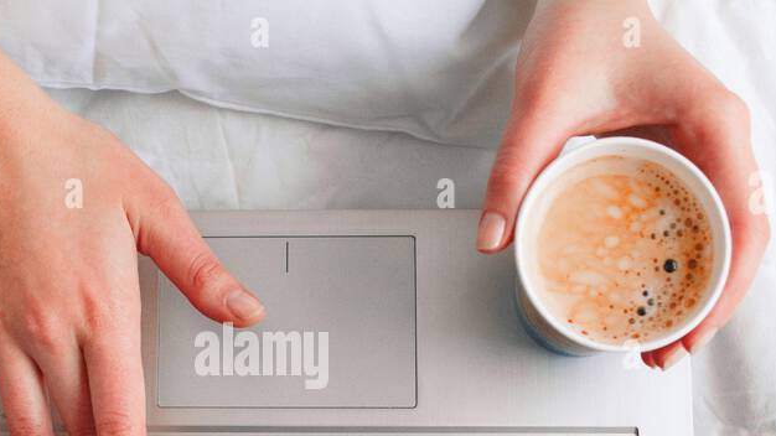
### How far would I have to move to get from the point at (x=94, y=275) to the paper coffee cup at (x=539, y=211) in a straight line? Roughly is fine. Say it as you would aloud.
seventeen centimetres

### Quick one: depth of the paper coffee cup? Roughly is fine. Say it as you would aloud.
fifty-three centimetres

### For this image, is the point at (x=192, y=102) less than 50 centimetres away from the camera? True or false?
false

### Tell me how far into the scene the point at (x=94, y=275) sits, measured from the camera. Roughly is fine. Say it as you would aloud.
fifty-five centimetres

### Find out if the point at (x=417, y=24) is farther than 28 centimetres from the camera
True or false?
true

